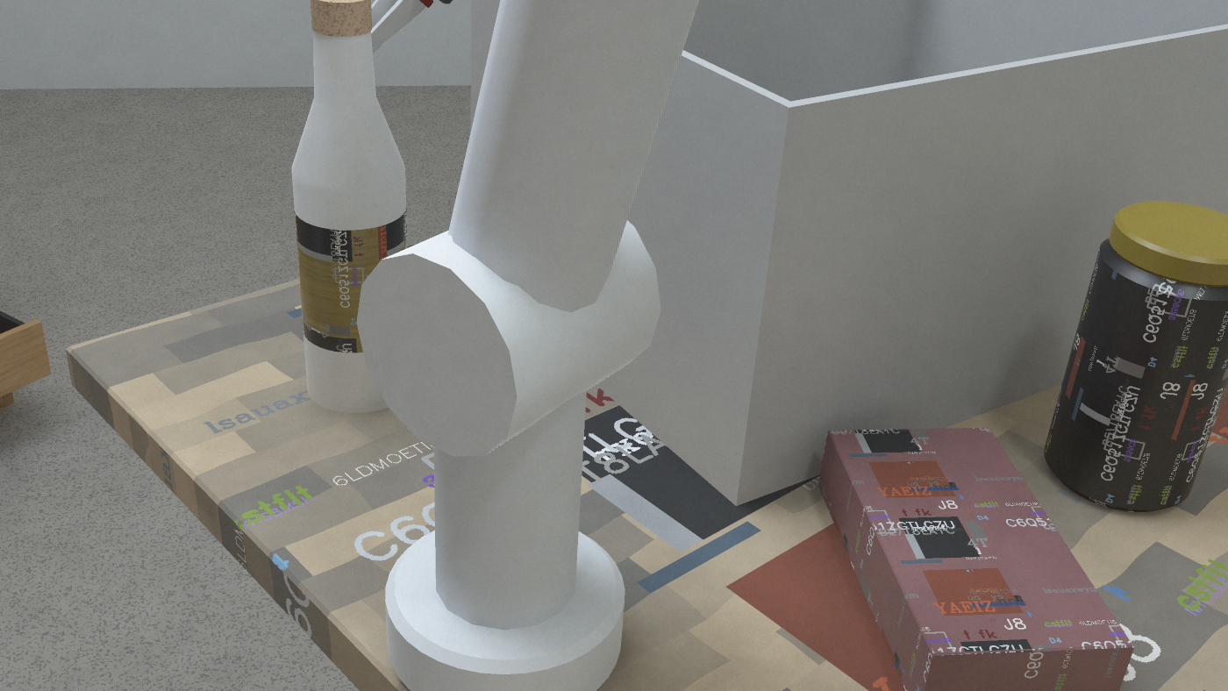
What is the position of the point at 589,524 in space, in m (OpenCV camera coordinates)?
(-0.012, 0.092, 0.653)

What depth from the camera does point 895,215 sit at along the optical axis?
2.096 feet

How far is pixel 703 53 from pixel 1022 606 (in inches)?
19.11

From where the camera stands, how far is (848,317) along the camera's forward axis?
2.150 ft

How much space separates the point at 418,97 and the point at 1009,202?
110.08 inches

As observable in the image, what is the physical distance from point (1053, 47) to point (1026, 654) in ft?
1.720

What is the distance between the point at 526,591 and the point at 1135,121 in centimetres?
44.6

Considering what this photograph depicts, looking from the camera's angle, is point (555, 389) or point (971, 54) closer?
point (555, 389)

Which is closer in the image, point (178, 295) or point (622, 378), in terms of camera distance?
point (622, 378)

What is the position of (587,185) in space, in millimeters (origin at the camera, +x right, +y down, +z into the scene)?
(-9, -53, 422)

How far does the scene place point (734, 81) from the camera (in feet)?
1.944

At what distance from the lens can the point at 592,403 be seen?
75.3cm

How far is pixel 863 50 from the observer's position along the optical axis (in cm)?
99.2

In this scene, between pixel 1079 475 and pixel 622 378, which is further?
pixel 622 378

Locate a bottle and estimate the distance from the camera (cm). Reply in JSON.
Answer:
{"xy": [344, 204], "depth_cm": 66.5}

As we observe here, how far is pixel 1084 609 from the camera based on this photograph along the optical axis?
0.561 metres

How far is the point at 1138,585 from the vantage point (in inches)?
25.08

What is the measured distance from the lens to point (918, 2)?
39.44 inches
